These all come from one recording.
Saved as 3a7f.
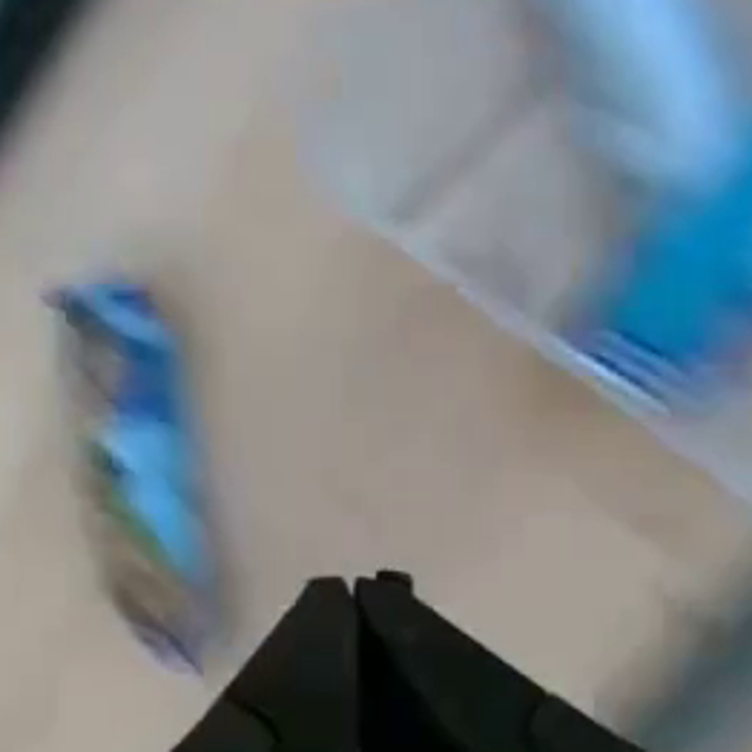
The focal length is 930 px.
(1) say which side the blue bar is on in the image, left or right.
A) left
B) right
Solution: A
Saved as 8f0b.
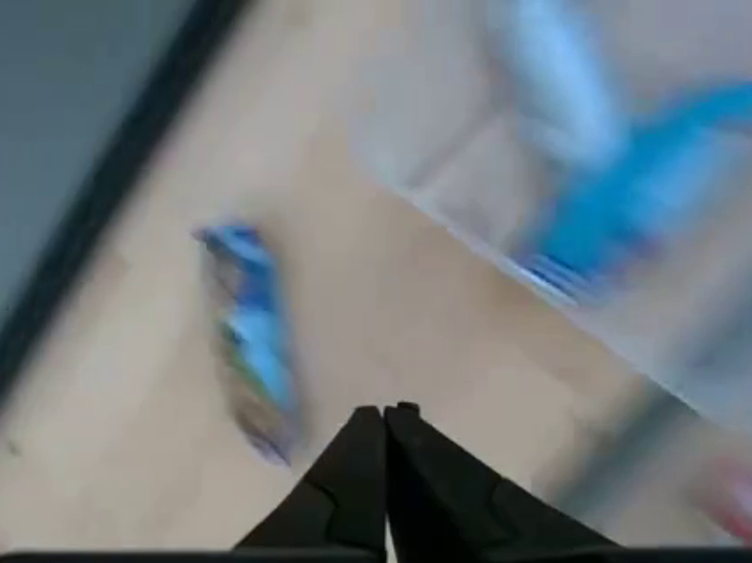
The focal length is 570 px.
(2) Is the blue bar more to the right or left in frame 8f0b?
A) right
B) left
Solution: B
